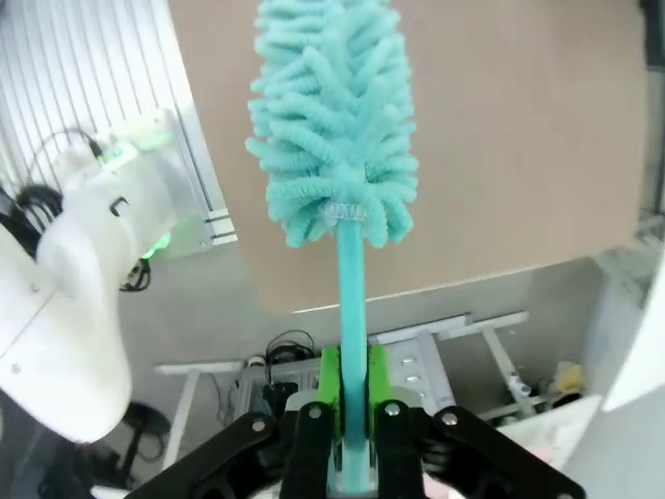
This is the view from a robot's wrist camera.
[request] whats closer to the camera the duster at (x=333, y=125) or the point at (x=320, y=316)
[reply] The duster at (x=333, y=125)
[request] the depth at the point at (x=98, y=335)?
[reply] Roughly 28.9 cm
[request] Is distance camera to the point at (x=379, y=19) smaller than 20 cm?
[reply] Yep
